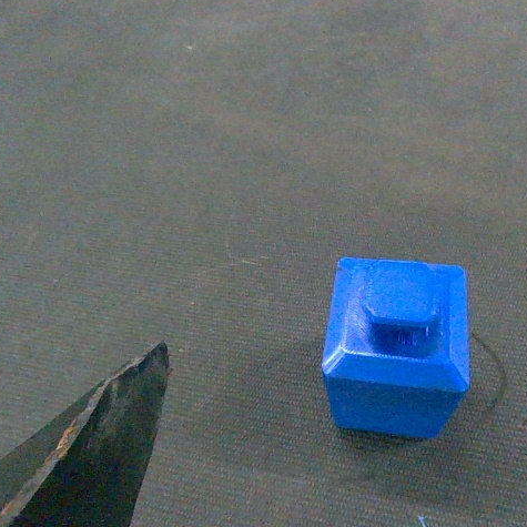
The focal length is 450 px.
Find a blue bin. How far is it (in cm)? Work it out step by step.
Location: (397, 355)
Edge pixels: (326, 340), (469, 354)
Size in pixels = √((469 − 326)² + (354 − 340)²) = 144 px
Actual size ≈ 4.4 cm
Distance = focal length × actual size ÷ size in pixels = 450 × 4.4 ÷ 144 = 13.8 cm
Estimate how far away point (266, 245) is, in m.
0.252
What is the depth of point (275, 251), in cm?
25.0
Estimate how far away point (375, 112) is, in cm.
31.8
